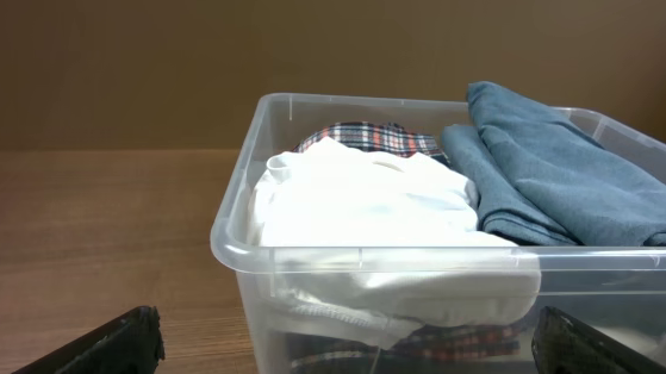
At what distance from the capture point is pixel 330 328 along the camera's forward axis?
0.21m

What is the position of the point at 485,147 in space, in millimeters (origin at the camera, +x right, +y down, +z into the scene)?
(145, -38, 360)

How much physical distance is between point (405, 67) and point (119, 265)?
0.46 metres

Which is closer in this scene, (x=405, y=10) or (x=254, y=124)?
(x=254, y=124)

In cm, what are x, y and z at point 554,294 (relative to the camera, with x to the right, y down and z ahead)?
(12.7, 6.2, 21.4)

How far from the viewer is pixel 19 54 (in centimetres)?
51.7

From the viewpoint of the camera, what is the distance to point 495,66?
0.61 meters

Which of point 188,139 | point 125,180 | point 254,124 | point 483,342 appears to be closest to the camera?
point 483,342

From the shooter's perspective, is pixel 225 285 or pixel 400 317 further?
pixel 225 285

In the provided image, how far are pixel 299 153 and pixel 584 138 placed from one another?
283 mm

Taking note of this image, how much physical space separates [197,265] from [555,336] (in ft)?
1.12

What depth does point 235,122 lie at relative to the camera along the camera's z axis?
59.8cm

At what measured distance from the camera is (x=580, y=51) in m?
0.61

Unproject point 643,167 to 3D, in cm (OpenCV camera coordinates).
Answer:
(30.4, -1.9, 36.1)

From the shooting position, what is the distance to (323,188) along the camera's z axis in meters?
0.26

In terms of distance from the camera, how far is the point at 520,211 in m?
0.27

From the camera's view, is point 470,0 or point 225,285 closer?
point 225,285

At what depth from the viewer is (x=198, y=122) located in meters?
0.59

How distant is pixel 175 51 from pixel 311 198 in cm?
40.3

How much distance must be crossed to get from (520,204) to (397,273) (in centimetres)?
13.7

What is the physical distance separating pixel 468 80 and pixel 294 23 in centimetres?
28.7

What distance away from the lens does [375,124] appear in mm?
389

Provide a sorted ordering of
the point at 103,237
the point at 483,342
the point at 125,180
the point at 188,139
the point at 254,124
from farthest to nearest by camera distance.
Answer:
the point at 188,139, the point at 125,180, the point at 103,237, the point at 254,124, the point at 483,342
